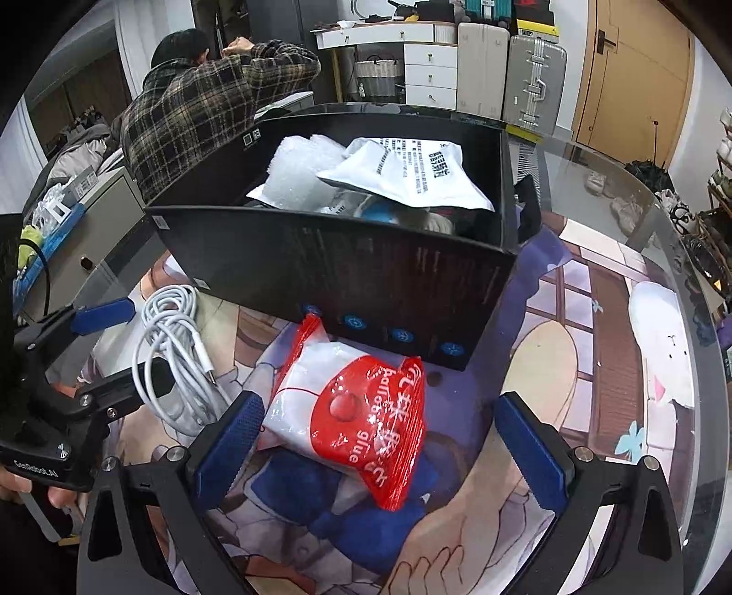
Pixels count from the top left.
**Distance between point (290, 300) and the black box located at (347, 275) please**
That's roughly 1.6 inches.

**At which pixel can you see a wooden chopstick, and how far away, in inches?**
I don't see the wooden chopstick anywhere in the frame.

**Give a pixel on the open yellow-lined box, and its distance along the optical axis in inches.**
There isn't an open yellow-lined box in this view.

